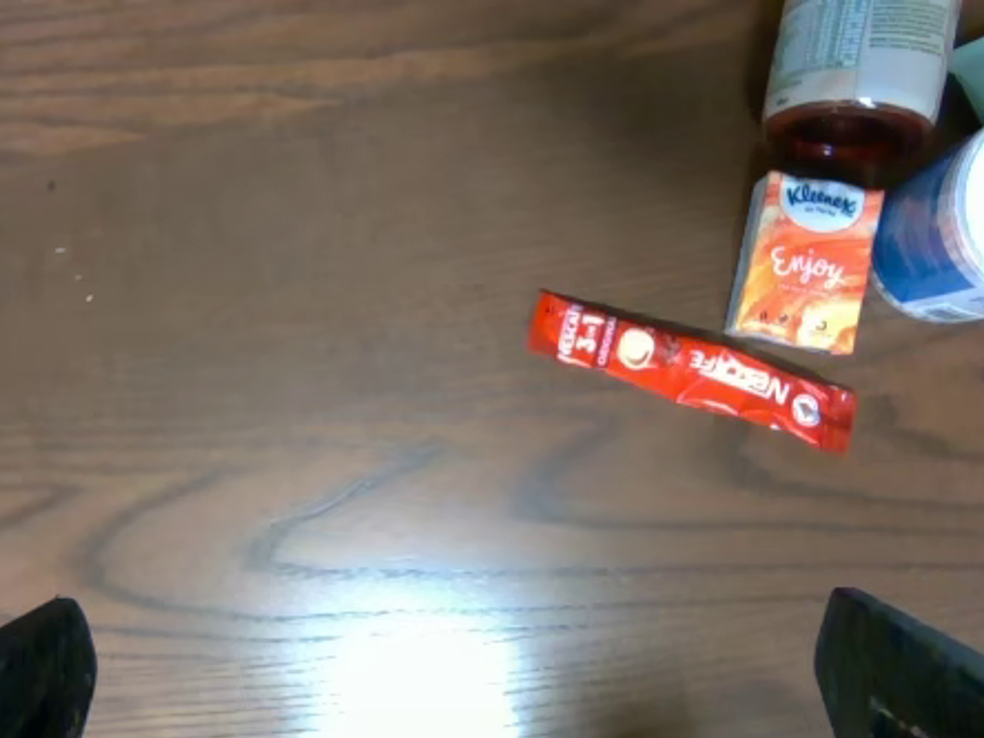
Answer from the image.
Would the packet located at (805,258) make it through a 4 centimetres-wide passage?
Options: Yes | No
No
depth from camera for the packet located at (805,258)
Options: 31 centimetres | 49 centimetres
31 centimetres
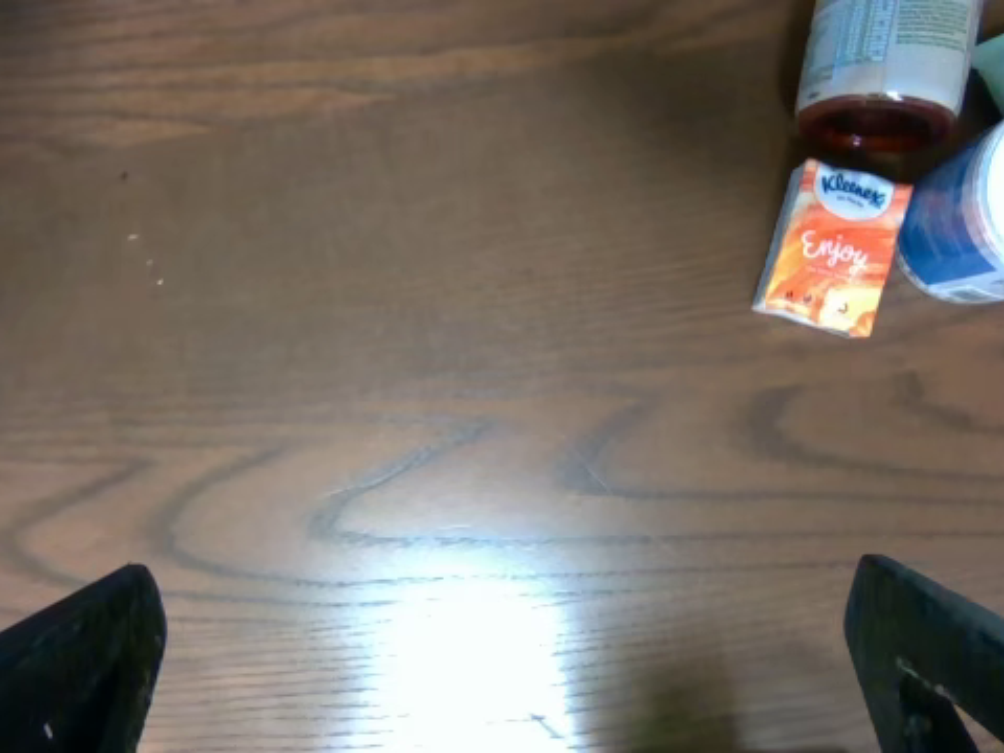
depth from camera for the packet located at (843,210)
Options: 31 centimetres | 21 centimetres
31 centimetres
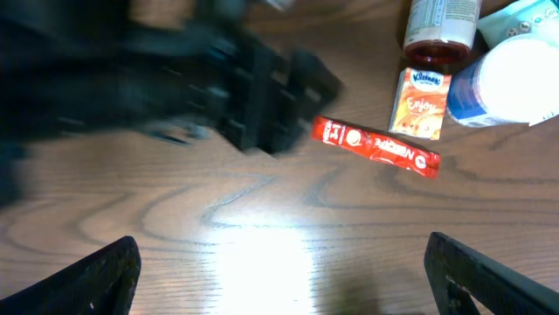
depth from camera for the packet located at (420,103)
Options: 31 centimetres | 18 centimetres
31 centimetres
